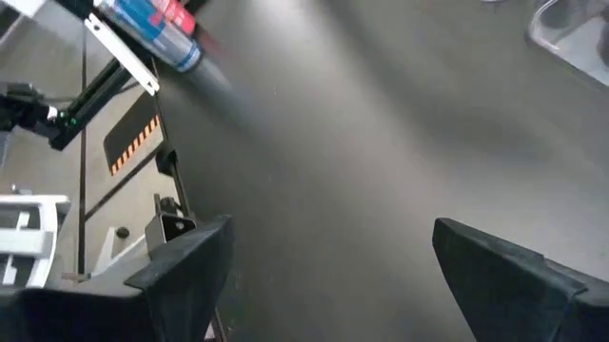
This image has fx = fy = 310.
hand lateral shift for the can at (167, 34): Left 20.4cm.
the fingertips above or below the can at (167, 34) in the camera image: Below.
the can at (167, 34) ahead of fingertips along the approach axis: 37.7cm.
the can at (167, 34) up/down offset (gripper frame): Up 8.9cm.
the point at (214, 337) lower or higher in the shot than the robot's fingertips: Lower.
